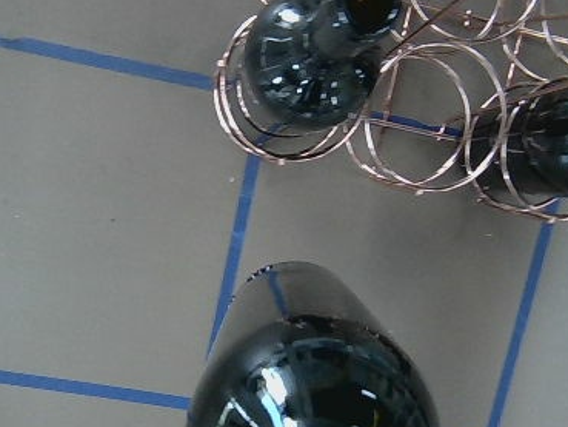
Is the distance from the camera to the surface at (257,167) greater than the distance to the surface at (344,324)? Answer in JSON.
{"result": true}
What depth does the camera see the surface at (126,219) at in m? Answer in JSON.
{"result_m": 0.520}
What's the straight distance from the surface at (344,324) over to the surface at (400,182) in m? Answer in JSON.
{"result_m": 0.349}
